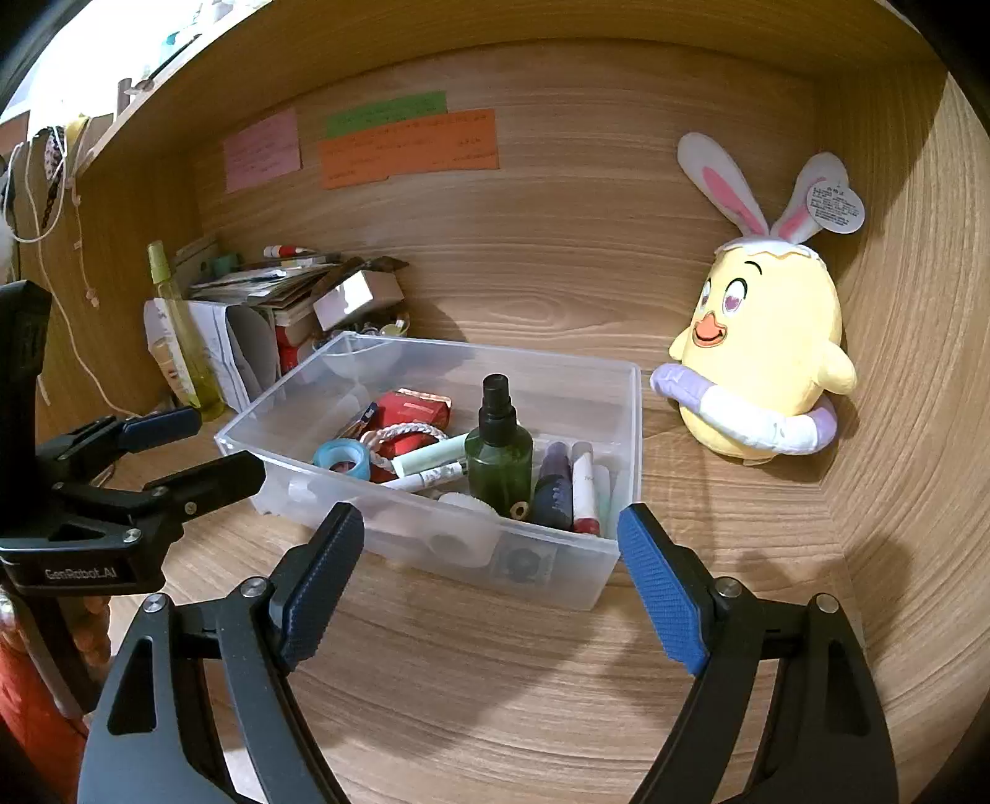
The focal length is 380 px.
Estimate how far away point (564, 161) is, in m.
0.29
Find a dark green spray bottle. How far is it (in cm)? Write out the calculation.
Location: (500, 448)
Edge pixels: (465, 445), (532, 445)
Apparent size = 532 - 465 = 67 px
Physical size ≈ 4.0 cm
Distance = focal length · physical size / apparent size = 380 · 4.0 / 67 = 22.7 cm
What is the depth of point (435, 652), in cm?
17.4
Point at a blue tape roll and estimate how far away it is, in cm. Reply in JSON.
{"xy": [338, 450], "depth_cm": 25.7}
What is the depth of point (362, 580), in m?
0.21
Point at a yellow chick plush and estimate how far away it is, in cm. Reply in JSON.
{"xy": [758, 353], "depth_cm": 20.5}
